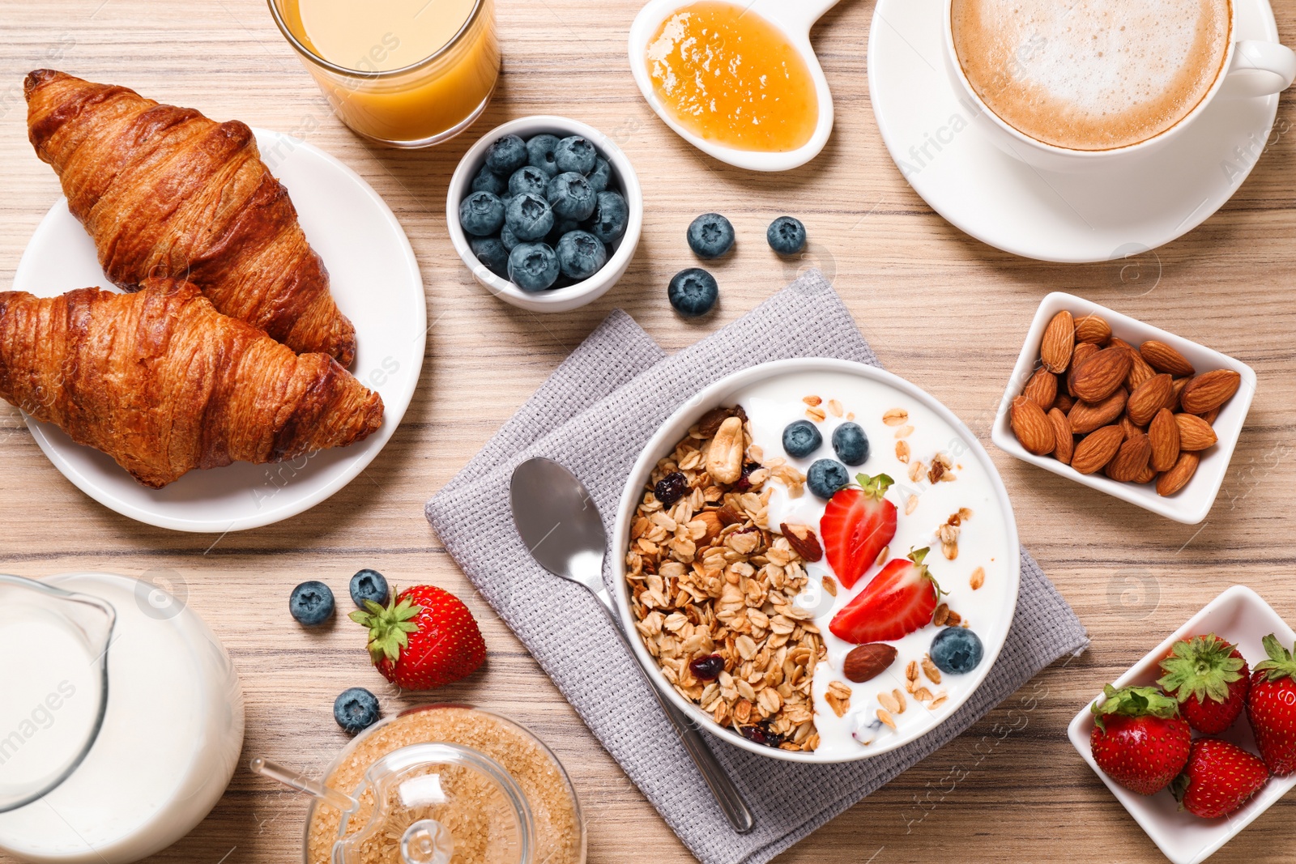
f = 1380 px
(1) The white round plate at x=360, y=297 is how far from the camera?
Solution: The camera is 0.522 m from the white round plate at x=360, y=297.
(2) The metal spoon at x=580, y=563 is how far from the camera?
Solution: The camera is 0.511 m from the metal spoon at x=580, y=563.
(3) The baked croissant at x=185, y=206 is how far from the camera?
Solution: The camera is 0.490 m from the baked croissant at x=185, y=206.
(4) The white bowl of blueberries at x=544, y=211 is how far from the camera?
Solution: The camera is 0.496 m from the white bowl of blueberries at x=544, y=211.
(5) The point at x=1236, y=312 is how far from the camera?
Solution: The camera is 0.534 m from the point at x=1236, y=312.
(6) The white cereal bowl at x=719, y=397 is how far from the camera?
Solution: The camera is 0.476 m from the white cereal bowl at x=719, y=397.
